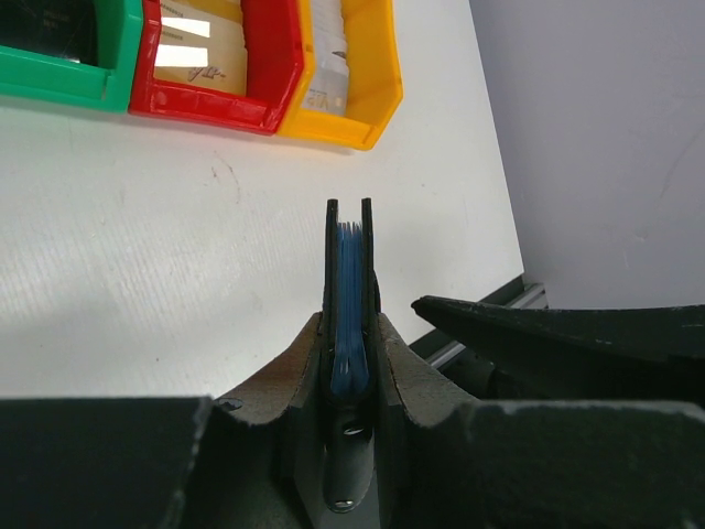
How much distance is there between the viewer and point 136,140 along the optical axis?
33.0 cm

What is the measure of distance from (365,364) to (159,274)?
273 mm

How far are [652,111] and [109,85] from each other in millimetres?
666

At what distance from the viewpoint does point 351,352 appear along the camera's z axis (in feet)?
0.37

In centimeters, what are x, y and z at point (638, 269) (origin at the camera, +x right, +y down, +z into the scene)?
(44.3, -0.3, 66.9)

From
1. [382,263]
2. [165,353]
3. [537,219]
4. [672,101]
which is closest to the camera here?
[165,353]

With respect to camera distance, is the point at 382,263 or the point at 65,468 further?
the point at 382,263

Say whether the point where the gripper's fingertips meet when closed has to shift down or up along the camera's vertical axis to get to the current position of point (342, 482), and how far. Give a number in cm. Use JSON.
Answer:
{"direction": "down", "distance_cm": 4.3}

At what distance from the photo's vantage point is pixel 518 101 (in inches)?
28.13

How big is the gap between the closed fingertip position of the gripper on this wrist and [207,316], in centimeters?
24.4

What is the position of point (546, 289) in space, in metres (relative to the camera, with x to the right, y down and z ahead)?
(0.348, 0.032, 0.781)

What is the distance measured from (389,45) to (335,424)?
0.41m

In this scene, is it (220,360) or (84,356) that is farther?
(220,360)

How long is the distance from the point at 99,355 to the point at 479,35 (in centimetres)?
73.2

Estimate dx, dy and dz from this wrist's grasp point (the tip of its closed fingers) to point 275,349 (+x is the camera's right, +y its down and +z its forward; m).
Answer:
(-0.072, 0.056, 0.253)

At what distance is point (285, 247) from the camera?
0.42 meters

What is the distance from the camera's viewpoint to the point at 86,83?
0.898 feet

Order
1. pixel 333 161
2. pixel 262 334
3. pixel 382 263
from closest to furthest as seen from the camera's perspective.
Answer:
1. pixel 262 334
2. pixel 333 161
3. pixel 382 263

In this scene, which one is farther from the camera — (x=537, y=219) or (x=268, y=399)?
(x=537, y=219)

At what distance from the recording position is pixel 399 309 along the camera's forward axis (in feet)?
1.71

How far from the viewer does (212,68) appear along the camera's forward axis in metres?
0.36

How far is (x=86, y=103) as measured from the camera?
0.28 m

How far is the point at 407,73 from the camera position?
0.56 meters

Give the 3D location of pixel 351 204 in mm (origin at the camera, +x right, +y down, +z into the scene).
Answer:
(-3, -74, 478)

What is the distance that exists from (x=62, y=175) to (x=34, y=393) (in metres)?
0.15

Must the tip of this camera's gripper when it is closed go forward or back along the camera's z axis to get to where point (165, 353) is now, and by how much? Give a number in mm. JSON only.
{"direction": "forward", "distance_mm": 185}

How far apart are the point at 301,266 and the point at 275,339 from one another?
76 mm
